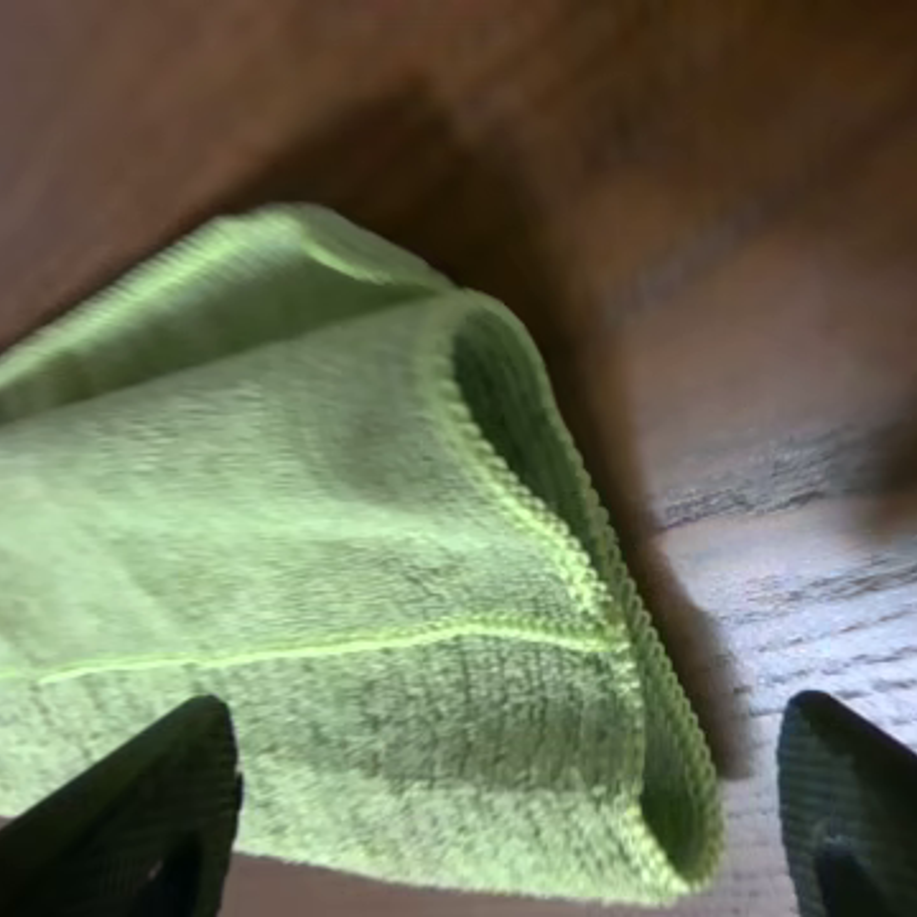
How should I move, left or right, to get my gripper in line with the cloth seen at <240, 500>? Left, no doubt.
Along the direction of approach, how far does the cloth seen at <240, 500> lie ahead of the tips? Approx. 0.043 metres.
